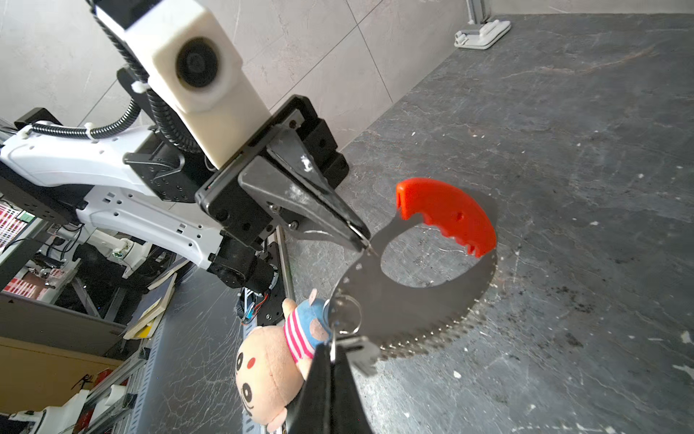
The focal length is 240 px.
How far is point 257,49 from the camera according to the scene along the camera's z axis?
0.57 metres

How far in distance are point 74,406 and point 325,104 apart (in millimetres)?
1078

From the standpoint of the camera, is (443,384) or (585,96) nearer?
(443,384)

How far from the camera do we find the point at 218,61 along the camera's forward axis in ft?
0.36

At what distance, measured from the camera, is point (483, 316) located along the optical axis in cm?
28.2

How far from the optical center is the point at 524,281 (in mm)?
278

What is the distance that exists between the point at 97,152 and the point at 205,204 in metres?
0.23

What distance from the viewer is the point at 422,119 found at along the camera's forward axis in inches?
21.09

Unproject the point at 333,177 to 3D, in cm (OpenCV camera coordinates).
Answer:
(0.1, -3.0, 19.8)

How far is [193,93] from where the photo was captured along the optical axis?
10.9 centimetres

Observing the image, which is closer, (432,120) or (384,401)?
(384,401)

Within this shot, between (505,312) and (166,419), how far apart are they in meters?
0.65

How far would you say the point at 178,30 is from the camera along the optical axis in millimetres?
93

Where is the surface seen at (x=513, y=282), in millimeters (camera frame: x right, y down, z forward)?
(213, 71, 284)

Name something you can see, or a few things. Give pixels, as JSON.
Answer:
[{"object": "keyring", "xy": [413, 300]}]

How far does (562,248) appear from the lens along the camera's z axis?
0.898 feet

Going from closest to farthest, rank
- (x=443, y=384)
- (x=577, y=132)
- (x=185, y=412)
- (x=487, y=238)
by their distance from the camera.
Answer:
(x=487, y=238) → (x=443, y=384) → (x=577, y=132) → (x=185, y=412)

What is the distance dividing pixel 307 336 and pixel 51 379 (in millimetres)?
2480
